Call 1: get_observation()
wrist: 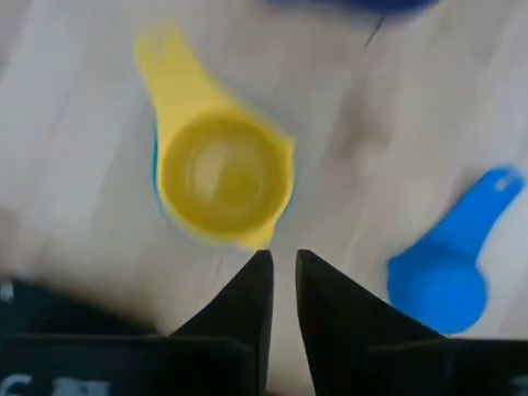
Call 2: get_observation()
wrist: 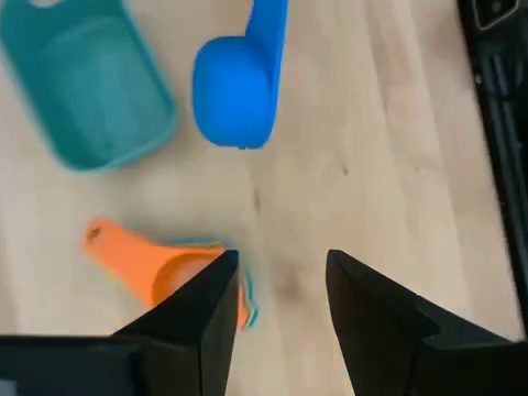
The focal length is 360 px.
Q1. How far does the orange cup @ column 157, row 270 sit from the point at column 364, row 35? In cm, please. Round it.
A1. Around 29 centimetres.

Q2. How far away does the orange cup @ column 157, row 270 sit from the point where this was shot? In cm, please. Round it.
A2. Around 27 centimetres.

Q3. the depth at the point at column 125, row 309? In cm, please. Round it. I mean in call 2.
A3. Around 32 centimetres.

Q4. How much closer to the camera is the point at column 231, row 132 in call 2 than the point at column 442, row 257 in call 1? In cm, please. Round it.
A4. 7 centimetres.

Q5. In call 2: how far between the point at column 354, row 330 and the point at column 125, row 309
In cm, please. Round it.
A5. Around 29 centimetres.

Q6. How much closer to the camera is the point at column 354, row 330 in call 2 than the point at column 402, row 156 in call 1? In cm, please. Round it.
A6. 20 centimetres.

